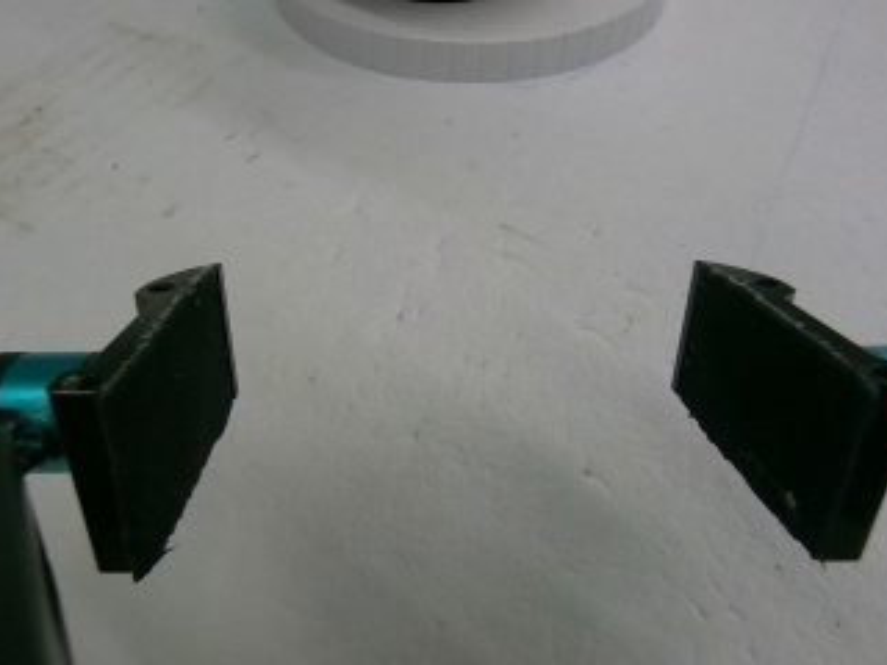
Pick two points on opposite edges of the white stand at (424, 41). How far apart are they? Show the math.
Real span ≈ 12.3 cm
Edge pixels: (309, 41), (636, 41)
Apparent span = 636 − 309 = 327 px
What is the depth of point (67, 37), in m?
0.239
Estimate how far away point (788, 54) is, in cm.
22.2
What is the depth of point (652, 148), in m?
0.191
